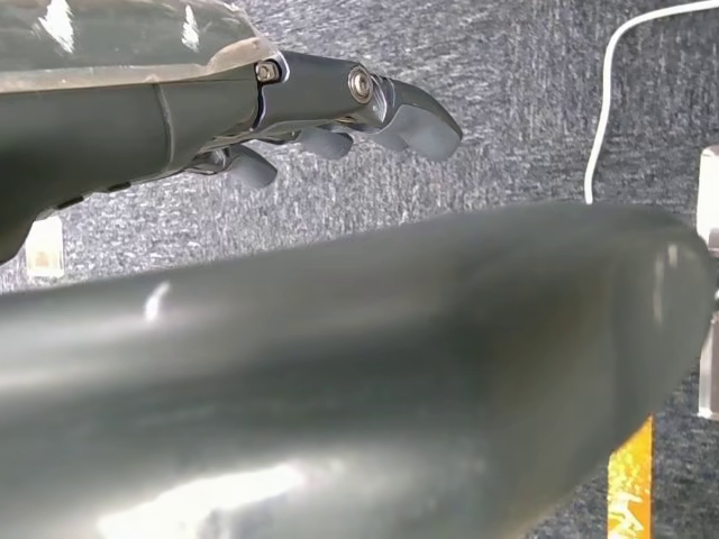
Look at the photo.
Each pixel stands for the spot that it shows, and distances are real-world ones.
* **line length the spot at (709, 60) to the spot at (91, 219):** 924mm
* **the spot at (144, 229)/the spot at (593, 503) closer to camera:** The spot at (593, 503)
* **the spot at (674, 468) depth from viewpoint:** 548mm
